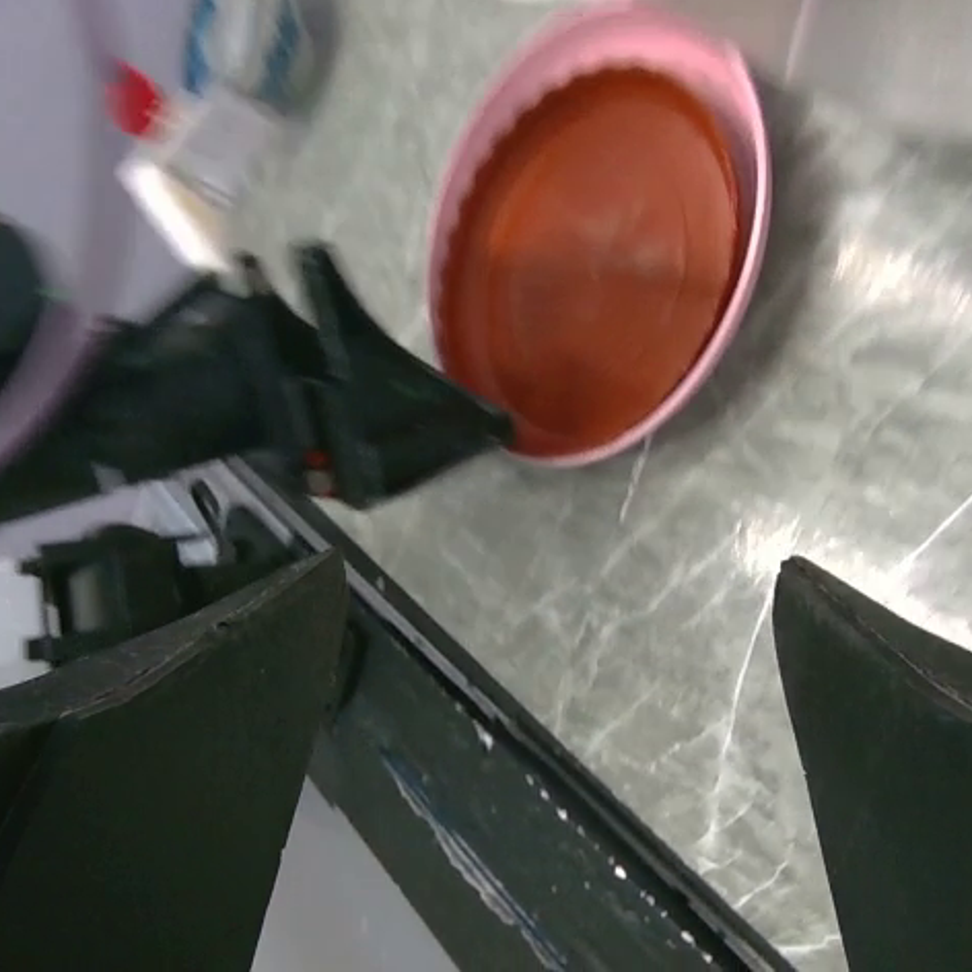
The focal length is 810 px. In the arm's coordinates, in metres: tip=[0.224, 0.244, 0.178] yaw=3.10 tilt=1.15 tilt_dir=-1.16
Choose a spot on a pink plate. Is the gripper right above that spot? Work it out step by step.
Pink plate: at (614, 33)
Spot straight below the gripper: (923, 561)
Gap right in the picture: about -0.117 m
Gap up in the picture: about 0.227 m
Picture right, in the arm's axes = (cos(yaw), sin(yaw)) = (cos(3.10), sin(3.10)) = (-0.999, 0.042)
Picture up, in the arm's axes = (-sin(yaw), cos(yaw)) = (-0.042, -0.999)
Move = gap right * picture right + gap up * picture up = -0.117 * (-0.999, 0.042) + 0.227 * (-0.042, -0.999) = (0.107, -0.232) m
Target = tip + move = (0.224, 0.244) + (0.107, -0.232) = (0.331, 0.012) m
Distance to move = sqrt(0.107^2 + (-0.232)^2) = 0.255 m
Lined up (within 0.02 m)? 0.255 >= 0.02, so no
